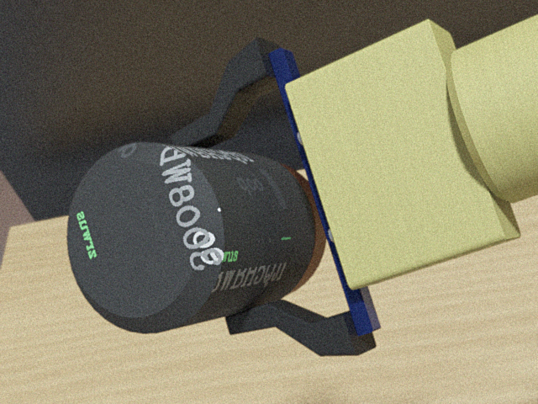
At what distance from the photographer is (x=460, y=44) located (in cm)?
73.3

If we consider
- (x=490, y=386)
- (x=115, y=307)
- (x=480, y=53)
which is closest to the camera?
(x=480, y=53)

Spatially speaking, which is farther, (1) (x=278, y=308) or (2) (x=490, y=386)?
(2) (x=490, y=386)

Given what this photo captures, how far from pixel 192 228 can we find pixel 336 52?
501mm

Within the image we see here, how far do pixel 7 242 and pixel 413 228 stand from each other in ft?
1.948

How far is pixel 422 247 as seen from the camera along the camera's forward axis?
0.859 ft

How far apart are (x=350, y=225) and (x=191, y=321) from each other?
60 mm

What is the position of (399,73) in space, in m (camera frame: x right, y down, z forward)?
(0.041, -0.040, 0.265)

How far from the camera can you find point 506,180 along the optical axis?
247 millimetres

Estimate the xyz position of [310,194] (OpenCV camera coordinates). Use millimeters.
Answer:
(16, -3, 335)

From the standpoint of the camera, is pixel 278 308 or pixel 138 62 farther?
pixel 138 62

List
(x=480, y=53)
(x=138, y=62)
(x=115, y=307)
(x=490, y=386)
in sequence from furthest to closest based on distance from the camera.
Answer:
(x=138, y=62) > (x=490, y=386) > (x=115, y=307) > (x=480, y=53)

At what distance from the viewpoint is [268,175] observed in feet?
1.007

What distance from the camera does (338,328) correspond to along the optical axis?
0.913 feet

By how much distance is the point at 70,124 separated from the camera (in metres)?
0.784

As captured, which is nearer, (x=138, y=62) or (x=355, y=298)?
(x=355, y=298)

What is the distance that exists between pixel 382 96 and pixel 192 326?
43.2 cm

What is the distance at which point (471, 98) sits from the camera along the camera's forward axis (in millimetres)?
243

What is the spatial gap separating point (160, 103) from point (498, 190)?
552 mm

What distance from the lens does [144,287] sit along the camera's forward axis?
0.880 ft

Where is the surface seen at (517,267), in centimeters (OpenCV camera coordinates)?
(18.5, 4.9, 63.3)

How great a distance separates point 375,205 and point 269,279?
5.1cm

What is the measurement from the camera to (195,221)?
0.851 ft
